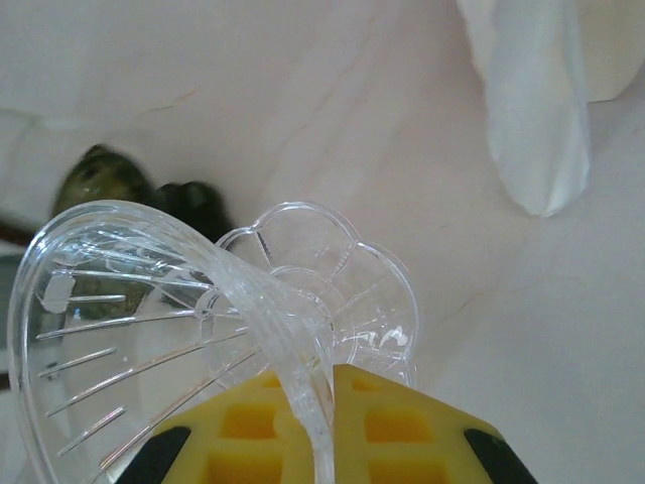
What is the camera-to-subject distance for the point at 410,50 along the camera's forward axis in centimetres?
25.5

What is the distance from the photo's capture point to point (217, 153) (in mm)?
319

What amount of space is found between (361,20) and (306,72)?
50 mm

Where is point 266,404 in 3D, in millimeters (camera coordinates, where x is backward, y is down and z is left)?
(-72, 30, 10)

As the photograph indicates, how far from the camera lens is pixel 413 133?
0.251 m

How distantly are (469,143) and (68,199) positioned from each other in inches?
10.65

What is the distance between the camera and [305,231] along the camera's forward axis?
0.908 feet

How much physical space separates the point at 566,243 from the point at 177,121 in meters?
0.305

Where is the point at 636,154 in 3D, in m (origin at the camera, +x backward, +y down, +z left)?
(-0.201, -0.045, -0.162)

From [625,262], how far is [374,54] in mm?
193

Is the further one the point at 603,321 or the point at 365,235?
the point at 365,235

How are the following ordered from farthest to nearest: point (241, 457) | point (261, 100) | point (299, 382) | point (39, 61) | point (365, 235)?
1. point (39, 61)
2. point (261, 100)
3. point (365, 235)
4. point (299, 382)
5. point (241, 457)

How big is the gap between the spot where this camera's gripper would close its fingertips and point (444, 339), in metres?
0.161

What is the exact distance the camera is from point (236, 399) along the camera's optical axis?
0.073 meters

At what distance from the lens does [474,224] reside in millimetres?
232

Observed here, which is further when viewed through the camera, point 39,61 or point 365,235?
point 39,61

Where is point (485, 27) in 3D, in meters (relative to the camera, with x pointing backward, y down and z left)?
(-0.169, -0.092, -0.071)

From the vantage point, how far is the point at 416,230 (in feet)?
0.809

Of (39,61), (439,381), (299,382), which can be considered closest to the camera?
(299,382)

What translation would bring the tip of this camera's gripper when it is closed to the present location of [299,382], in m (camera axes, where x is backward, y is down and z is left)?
(0.015, -0.006, 0.005)

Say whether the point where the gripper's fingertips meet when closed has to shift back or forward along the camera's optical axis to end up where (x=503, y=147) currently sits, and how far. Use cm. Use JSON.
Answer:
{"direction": "forward", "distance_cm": 8.3}

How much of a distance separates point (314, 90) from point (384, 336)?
0.177 metres

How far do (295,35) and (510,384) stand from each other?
10.81 inches

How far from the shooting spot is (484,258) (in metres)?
0.229

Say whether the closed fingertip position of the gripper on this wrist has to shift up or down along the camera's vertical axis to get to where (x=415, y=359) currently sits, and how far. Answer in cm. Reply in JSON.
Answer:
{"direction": "down", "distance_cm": 3.8}

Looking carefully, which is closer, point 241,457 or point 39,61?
point 241,457

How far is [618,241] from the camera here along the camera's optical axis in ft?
0.661
